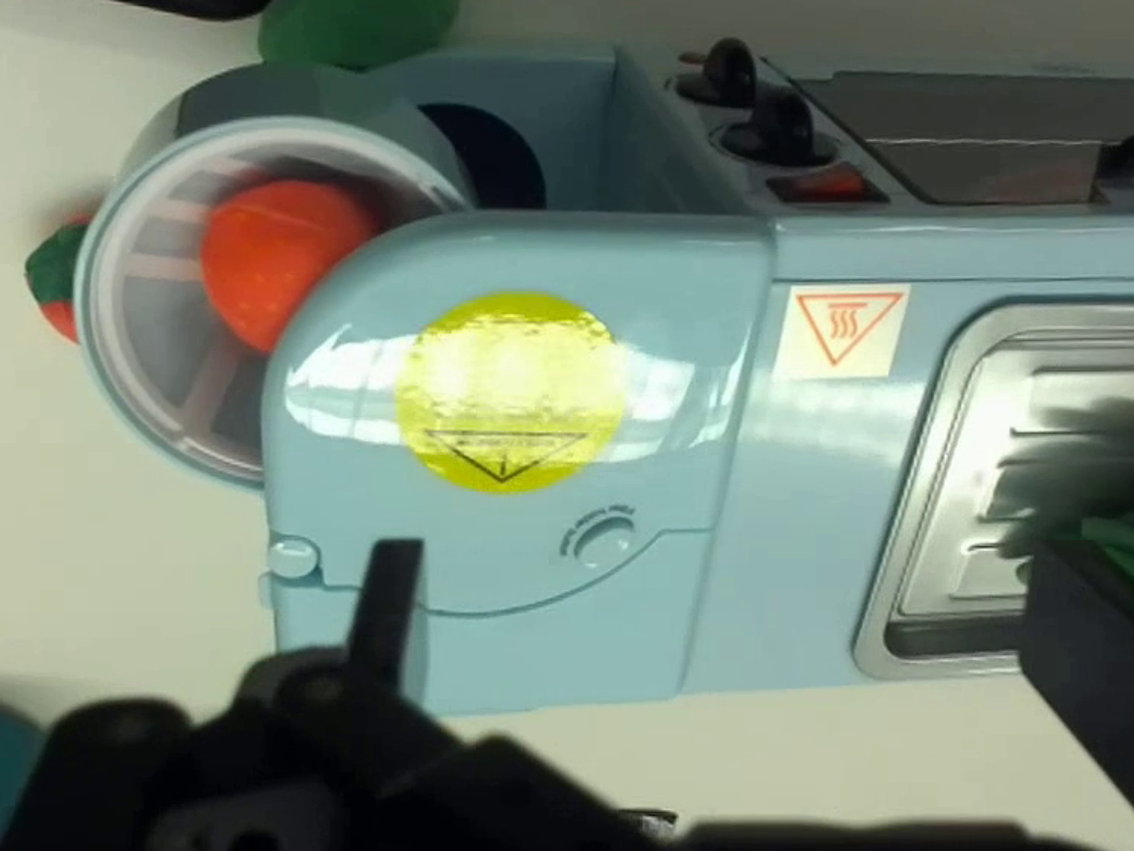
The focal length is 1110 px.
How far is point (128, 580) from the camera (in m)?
0.590
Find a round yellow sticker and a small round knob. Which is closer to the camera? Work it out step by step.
Round yellow sticker: at (510, 375), depth ≈ 30.4 cm
Small round knob: at (719, 87), depth ≈ 38.6 cm
Compare the depths: 30.4 < 38.6
Closer to the camera: round yellow sticker
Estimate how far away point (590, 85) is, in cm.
43.6
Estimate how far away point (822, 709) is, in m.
0.687
